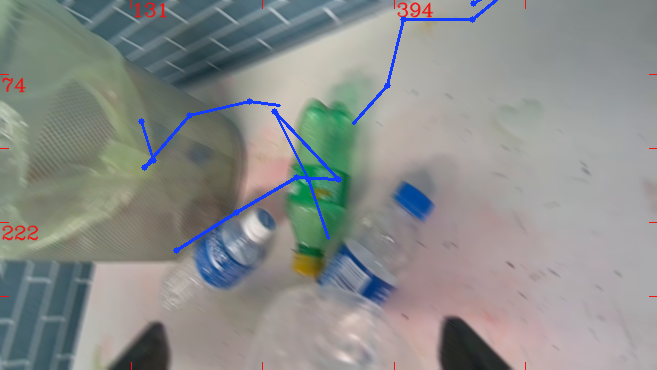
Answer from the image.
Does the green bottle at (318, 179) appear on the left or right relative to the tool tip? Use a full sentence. Horizontally, the green bottle at (318, 179) is offset from the gripper to the right.
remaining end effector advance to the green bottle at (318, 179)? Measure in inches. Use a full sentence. The approach depth from the fingertips to the green bottle at (318, 179) is about 8.6 in.
